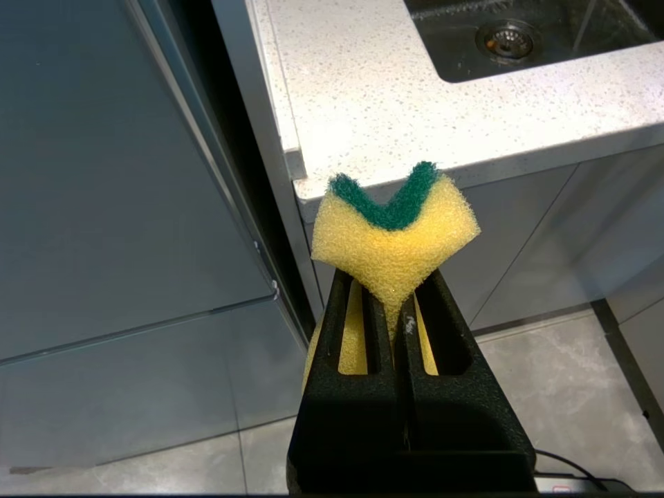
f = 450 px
pixel (287, 171) depth value: 0.398 meters
less depth (pixel (4, 357) vs pixel (641, 250)): Pixel (4, 357)
viewer distance to pixel (51, 348): 0.512 meters
